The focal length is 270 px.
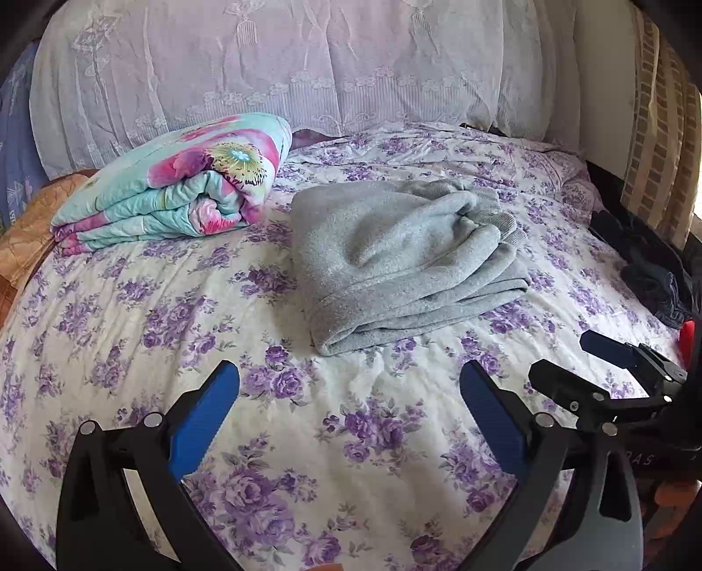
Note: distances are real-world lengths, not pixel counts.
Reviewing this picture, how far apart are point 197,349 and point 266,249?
142 millimetres

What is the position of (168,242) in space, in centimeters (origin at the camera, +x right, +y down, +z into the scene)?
(-24.8, -6.5, 31.0)

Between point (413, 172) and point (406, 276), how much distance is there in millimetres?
421

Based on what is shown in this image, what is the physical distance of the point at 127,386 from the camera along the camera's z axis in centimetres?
14.7

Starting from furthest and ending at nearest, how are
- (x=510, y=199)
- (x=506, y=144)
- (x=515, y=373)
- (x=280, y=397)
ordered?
(x=506, y=144), (x=510, y=199), (x=515, y=373), (x=280, y=397)

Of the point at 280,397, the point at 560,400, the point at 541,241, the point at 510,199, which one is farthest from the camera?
the point at 510,199

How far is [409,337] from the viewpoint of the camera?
0.716 feet

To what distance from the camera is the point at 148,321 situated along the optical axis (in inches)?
7.86

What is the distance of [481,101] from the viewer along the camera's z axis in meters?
0.540

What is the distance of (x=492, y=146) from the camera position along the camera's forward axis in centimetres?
57.7

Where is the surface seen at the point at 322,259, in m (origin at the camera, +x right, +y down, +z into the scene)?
(-0.021, -0.024, 0.215)

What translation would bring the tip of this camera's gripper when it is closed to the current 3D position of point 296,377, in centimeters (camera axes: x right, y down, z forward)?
(-3.5, 2.6, 4.7)

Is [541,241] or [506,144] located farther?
[506,144]

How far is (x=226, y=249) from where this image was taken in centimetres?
28.1

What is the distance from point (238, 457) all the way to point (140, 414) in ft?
0.279

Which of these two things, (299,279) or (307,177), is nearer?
(299,279)

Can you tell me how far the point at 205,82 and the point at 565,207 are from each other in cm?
100.3

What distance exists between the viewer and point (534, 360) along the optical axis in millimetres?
192

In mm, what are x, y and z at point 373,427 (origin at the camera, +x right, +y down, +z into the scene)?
(16, 87, 155)

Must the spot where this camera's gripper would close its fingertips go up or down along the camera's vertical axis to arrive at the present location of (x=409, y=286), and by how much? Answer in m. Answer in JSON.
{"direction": "up", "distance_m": 0.037}

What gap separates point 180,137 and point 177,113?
21.1 centimetres

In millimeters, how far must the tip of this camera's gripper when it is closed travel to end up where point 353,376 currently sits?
60

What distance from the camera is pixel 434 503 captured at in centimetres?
11.1

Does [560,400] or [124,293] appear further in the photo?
[124,293]

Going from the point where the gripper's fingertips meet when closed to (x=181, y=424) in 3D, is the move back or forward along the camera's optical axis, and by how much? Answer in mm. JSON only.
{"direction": "back", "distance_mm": 68}

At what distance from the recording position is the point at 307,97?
558 millimetres

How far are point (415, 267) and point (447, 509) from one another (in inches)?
6.89
